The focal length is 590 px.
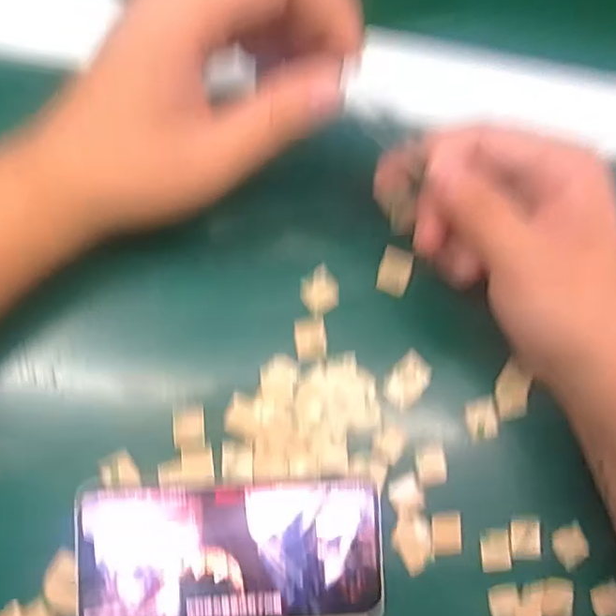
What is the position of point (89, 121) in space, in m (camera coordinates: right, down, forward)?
(-0.080, -0.067, 0.217)

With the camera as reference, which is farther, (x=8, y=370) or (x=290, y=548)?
(x=8, y=370)

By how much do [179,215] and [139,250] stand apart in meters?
0.140

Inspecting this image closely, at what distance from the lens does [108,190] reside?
8.95 inches

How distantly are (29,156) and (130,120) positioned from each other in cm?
4.1

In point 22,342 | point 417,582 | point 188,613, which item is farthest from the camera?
point 22,342

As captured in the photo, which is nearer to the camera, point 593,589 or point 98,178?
point 98,178

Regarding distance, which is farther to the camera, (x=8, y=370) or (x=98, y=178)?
(x=8, y=370)

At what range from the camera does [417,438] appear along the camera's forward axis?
0.299 metres

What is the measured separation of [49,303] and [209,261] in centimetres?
10.4

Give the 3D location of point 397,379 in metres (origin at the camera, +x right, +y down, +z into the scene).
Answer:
(0.045, 0.037, 0.302)

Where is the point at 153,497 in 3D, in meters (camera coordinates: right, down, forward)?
(-0.073, 0.089, 0.262)

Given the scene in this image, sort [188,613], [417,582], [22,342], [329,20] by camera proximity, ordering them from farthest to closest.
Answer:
[22,342] → [417,582] → [188,613] → [329,20]

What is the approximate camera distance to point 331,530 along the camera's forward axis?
10.82 inches

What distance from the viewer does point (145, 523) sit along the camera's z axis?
0.258m

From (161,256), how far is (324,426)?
6.24 inches

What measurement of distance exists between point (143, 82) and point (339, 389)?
16.3 cm

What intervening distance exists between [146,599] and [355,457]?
122 mm

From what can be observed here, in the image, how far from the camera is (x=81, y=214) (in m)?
0.230

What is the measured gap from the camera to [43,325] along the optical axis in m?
0.327

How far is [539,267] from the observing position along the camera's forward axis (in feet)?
0.811

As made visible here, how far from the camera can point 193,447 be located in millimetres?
276

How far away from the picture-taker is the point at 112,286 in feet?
1.165
